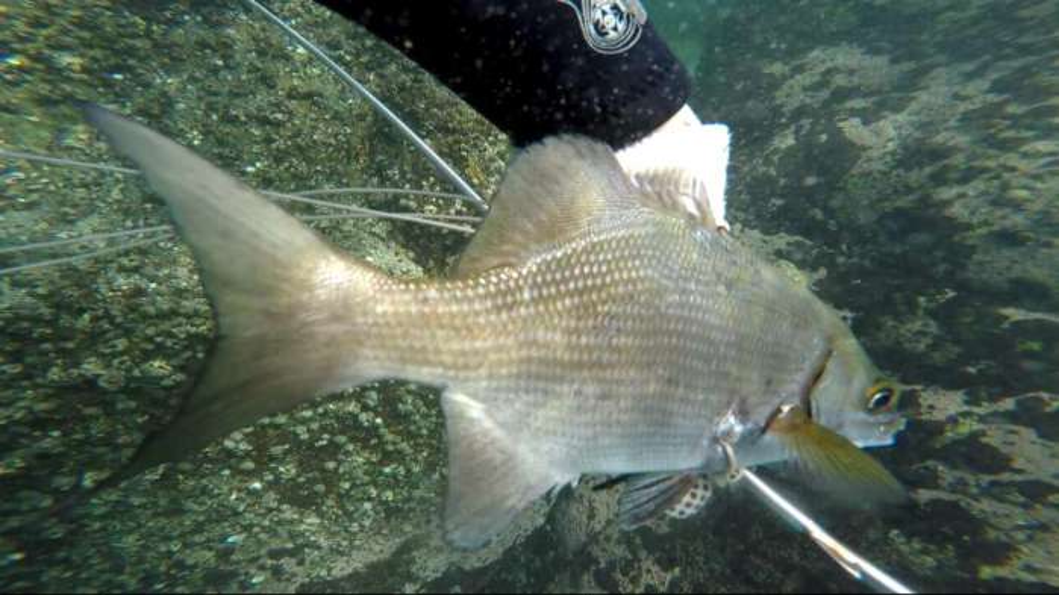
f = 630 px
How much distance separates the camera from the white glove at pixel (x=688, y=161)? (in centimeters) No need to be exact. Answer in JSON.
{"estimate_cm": 42}
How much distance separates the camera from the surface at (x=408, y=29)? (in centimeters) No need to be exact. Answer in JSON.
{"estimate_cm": 37}
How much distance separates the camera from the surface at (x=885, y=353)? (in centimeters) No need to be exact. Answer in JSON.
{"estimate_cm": 59}
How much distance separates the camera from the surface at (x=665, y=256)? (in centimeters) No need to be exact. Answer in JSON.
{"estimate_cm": 33}
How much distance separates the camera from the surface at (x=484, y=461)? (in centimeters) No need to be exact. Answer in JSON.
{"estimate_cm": 31}
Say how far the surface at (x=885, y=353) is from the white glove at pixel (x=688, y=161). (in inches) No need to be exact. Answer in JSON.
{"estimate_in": 12}
